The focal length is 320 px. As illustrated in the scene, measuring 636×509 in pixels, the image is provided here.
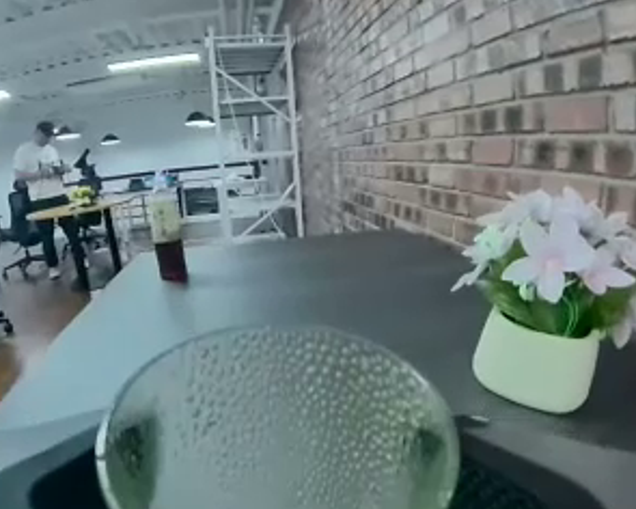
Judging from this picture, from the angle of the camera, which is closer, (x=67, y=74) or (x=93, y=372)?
(x=93, y=372)

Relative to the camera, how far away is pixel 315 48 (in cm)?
167.0

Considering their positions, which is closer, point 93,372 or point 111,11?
point 93,372

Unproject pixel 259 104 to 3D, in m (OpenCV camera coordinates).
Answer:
(-0.452, -1.216, 2.456)

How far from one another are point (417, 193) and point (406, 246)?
190mm

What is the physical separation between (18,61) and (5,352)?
4199 millimetres

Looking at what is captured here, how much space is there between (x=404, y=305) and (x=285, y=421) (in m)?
0.444

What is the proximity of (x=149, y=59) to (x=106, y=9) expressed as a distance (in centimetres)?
86.3

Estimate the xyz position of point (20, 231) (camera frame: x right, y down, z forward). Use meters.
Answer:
(-2.994, -0.233, 2.501)

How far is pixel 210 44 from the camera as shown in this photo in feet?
6.633

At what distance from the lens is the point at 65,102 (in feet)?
12.701

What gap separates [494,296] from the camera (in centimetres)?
29.5

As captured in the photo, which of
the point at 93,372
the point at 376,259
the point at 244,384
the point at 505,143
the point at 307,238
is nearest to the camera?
the point at 244,384

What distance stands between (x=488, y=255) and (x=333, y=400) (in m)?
0.256

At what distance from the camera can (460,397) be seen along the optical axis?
0.305 metres

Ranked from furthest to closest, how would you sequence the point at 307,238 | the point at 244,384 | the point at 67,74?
the point at 67,74 > the point at 307,238 > the point at 244,384

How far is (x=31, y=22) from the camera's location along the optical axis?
231.5 centimetres

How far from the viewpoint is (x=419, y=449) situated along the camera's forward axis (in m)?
0.077

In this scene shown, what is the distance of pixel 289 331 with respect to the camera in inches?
3.81

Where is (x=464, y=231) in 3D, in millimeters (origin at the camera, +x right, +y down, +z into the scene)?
(340, -52, 729)

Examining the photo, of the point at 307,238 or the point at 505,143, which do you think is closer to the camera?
the point at 505,143

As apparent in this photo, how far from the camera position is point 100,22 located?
2.581 metres

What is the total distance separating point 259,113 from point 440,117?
2.290 meters
